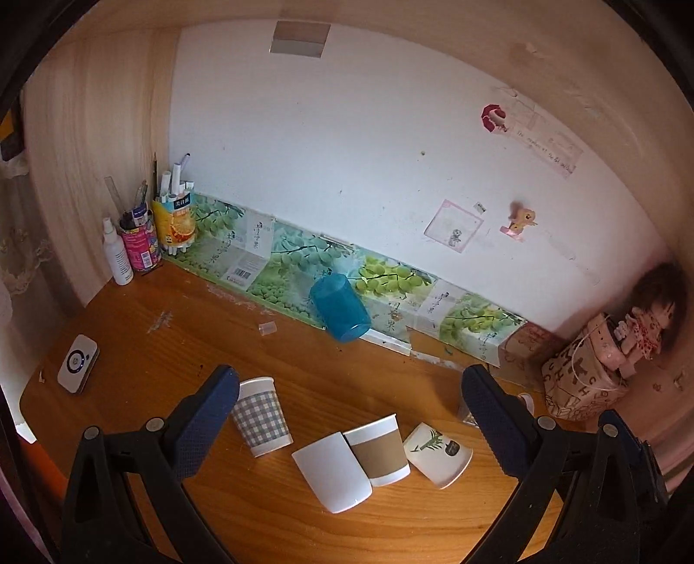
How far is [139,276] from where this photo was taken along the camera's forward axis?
39.0 centimetres

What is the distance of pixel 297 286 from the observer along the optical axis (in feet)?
1.580

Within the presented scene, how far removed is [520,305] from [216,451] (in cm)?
55.2

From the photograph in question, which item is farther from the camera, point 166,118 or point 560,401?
point 560,401

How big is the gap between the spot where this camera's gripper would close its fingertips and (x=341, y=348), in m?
0.295

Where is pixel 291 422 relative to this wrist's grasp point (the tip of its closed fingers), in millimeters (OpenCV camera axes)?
(-75, 140, 185)

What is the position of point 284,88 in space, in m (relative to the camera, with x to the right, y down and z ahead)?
(-0.090, -0.288, 0.293)

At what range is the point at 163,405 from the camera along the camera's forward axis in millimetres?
270

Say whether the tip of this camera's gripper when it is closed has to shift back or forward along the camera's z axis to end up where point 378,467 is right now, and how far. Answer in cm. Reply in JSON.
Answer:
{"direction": "forward", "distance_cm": 12.7}

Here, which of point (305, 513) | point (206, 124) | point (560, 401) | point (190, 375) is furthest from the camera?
point (560, 401)

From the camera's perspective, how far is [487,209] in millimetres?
344

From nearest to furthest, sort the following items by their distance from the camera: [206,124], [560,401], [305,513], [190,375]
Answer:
[305,513] → [190,375] → [206,124] → [560,401]

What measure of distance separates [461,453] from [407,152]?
15.90 inches

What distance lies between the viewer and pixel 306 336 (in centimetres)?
41.7

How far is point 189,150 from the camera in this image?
383 millimetres

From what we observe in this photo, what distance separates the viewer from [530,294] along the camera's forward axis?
0.411 m

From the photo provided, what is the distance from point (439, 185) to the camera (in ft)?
1.127

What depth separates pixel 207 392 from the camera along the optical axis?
3.31 inches

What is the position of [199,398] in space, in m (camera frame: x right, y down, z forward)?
(-0.054, 0.039, 0.080)

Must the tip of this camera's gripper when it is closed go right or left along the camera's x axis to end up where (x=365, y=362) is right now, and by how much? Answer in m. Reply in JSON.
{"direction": "right", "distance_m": 0.028}

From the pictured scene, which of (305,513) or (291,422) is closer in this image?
(305,513)

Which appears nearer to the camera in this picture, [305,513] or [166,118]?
[305,513]

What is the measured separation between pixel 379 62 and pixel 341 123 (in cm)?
10.5

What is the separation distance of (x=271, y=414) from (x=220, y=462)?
0.104 metres

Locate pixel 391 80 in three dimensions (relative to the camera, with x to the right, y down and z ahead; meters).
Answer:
(0.056, -0.269, 0.261)

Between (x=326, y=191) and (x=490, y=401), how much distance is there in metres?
0.376

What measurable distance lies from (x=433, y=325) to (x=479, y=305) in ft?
0.337
